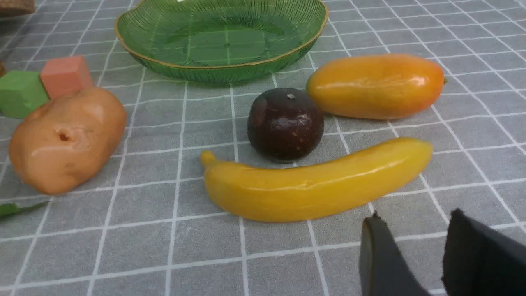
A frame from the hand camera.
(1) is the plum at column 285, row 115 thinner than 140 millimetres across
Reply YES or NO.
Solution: YES
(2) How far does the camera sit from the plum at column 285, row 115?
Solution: About 290 millimetres from the camera.
